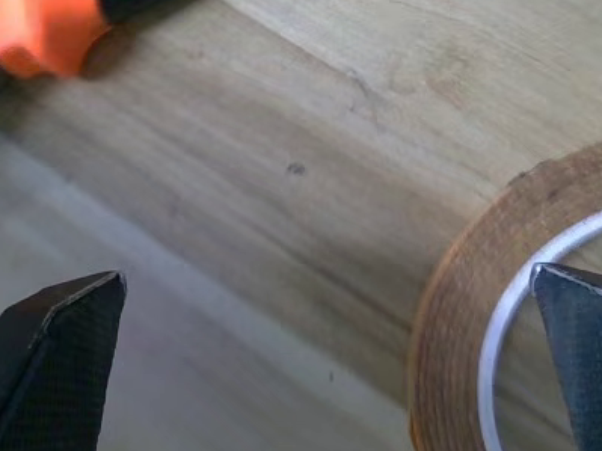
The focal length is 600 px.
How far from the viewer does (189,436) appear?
0.441 ft

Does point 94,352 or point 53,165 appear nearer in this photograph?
point 94,352

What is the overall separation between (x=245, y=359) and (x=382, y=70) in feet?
0.238

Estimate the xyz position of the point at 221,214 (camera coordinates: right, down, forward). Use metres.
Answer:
(-0.018, -0.002, 0.136)

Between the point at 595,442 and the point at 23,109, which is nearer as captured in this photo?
the point at 595,442

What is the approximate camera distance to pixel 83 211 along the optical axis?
138 millimetres

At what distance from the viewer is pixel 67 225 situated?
138 millimetres

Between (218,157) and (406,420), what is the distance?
7.3 cm

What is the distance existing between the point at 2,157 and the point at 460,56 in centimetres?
11.0

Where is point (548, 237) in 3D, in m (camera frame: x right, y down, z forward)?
(0.053, 0.003, 0.130)

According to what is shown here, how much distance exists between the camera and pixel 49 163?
13.9cm

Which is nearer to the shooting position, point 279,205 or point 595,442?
point 595,442

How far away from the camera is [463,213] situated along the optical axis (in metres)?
0.132

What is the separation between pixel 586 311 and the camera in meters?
0.089

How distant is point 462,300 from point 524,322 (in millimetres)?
14

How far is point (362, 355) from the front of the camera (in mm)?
133

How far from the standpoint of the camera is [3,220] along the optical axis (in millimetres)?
139

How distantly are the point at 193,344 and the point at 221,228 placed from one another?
27 mm

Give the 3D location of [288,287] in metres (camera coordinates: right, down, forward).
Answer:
(-0.003, 0.014, 0.135)

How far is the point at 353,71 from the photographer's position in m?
0.136

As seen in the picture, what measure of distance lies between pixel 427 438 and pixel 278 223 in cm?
5.8
